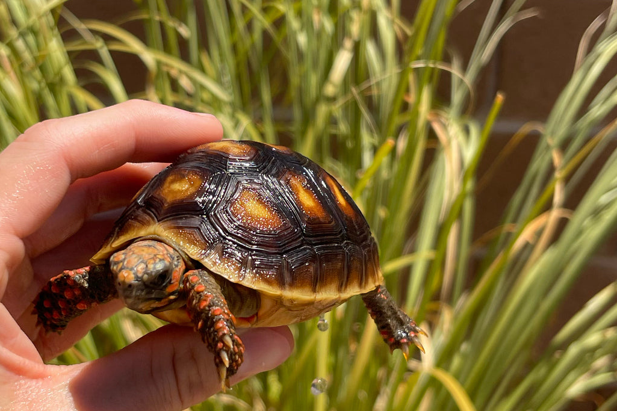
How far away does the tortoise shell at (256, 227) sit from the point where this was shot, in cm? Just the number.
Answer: 24.1
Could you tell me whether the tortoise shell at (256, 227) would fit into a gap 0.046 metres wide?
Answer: no
